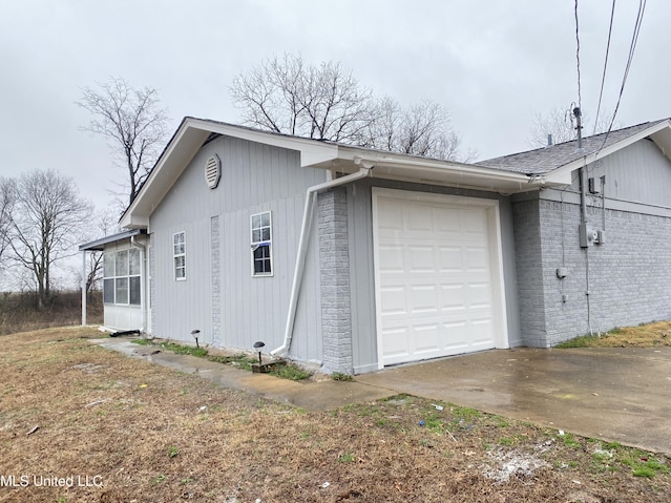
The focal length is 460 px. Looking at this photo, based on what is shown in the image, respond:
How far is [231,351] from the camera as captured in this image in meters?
8.11

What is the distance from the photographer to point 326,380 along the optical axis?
18.6 feet

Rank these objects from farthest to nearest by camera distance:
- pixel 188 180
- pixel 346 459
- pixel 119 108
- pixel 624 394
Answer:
pixel 119 108 > pixel 188 180 > pixel 624 394 > pixel 346 459

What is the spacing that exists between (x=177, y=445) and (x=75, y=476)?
28.7 inches

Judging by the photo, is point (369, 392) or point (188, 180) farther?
point (188, 180)

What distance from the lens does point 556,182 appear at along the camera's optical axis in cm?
724

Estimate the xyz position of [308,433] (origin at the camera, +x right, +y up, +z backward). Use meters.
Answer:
(-0.22, -1.47, -3.75)

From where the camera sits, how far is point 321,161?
548cm

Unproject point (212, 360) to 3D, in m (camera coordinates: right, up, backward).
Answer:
(-2.04, -1.81, -7.69)

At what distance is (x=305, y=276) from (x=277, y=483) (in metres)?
3.75

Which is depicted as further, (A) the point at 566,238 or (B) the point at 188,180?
(B) the point at 188,180

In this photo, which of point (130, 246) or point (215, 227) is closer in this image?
point (215, 227)

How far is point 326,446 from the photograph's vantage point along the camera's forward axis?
342 centimetres

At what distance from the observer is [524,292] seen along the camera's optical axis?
7741 millimetres

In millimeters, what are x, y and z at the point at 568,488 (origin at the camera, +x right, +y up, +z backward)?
(1323, -1346, -2631)

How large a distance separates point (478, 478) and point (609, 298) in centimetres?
724

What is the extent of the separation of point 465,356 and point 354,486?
4.60 m

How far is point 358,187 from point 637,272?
680 centimetres

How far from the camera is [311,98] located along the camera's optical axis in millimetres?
24256

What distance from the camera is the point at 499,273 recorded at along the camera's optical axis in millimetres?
7612

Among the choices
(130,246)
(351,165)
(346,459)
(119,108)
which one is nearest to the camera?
(346,459)

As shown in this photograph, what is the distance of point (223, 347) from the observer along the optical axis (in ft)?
27.7

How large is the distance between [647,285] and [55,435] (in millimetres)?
10533
